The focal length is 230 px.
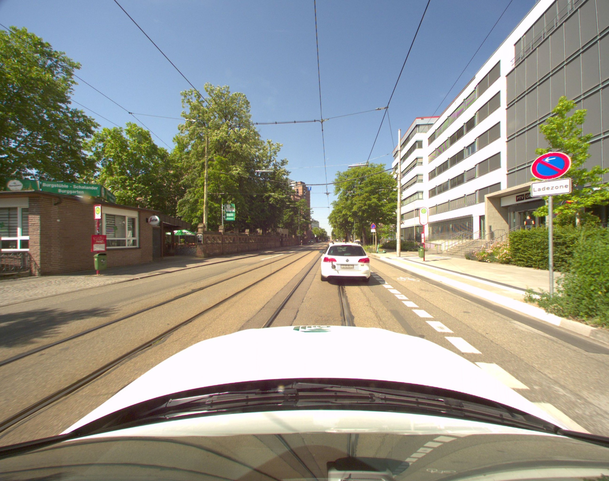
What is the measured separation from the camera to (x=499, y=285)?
6.97 m

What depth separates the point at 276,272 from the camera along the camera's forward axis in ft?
36.1

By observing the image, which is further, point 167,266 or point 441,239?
point 441,239

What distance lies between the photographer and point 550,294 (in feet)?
15.7

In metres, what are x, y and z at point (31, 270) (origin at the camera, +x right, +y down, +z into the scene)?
(-11.40, 1.28, 9.36)

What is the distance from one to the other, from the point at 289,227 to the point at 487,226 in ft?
168

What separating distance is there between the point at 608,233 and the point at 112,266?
2119cm

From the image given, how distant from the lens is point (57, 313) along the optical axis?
16.2ft

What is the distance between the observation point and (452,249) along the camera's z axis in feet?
70.9

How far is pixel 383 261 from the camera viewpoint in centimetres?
1748

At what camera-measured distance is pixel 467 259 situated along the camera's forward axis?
1566cm

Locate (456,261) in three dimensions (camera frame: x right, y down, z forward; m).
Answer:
(9.45, 1.41, 14.58)

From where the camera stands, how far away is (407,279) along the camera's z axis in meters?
9.06

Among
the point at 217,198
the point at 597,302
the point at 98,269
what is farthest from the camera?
the point at 217,198

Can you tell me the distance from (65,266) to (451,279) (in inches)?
640

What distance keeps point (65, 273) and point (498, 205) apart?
103 feet

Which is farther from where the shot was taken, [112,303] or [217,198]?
[217,198]

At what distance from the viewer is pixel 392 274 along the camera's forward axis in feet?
33.5

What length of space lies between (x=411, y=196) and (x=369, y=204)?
23670mm

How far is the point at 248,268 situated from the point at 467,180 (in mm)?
30737

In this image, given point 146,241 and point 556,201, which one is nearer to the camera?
point 556,201

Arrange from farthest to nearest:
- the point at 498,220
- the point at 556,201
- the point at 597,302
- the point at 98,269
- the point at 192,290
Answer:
the point at 498,220
the point at 556,201
the point at 98,269
the point at 192,290
the point at 597,302

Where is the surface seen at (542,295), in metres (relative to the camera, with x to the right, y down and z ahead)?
(4.92, 1.16, 4.80)
